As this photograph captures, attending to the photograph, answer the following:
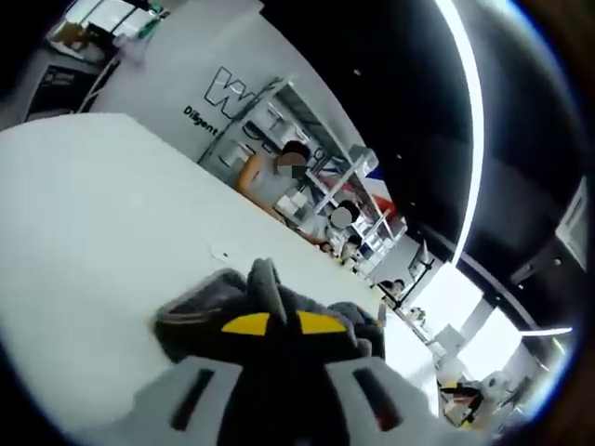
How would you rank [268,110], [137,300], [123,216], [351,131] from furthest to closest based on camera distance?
[351,131] → [268,110] → [123,216] → [137,300]

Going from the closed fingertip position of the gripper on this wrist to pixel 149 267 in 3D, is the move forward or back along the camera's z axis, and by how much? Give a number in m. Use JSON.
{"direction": "forward", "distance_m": 0.051}

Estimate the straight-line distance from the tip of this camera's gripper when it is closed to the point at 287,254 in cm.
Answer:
56.5

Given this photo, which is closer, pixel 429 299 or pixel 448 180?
pixel 448 180

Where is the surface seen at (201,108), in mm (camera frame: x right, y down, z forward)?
(-1003, -1270, 1732)

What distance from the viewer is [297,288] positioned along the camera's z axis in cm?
46.8

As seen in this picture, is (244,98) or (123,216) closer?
(123,216)

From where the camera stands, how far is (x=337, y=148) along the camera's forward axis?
245.8cm

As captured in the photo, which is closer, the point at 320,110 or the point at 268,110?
the point at 268,110

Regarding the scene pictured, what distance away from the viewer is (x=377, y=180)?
391.3 cm

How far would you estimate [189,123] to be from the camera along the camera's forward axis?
1.748m

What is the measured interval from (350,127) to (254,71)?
1.806 meters

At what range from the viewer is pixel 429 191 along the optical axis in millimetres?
3278

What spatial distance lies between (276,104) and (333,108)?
97.2cm

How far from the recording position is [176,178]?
456 millimetres

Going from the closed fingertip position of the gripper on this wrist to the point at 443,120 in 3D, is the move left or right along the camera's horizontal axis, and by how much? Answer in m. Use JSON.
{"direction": "right", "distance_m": 1.942}

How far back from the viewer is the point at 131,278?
0.142 meters

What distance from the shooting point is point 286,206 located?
2.493m

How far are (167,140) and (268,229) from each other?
182.8 centimetres

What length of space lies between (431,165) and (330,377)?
3662 millimetres

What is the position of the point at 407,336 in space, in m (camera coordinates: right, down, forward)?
(0.736, 0.725, 0.931)

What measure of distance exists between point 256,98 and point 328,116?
3.767ft

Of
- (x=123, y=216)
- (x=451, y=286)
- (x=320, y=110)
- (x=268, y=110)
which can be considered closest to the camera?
(x=123, y=216)

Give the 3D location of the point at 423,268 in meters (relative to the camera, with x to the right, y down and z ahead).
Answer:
(1.525, 0.534, 1.860)

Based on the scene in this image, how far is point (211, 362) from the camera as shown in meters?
0.054

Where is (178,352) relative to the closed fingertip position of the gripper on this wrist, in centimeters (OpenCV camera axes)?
(-8.7, 5.1, -1.5)

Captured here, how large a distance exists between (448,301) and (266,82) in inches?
249.77
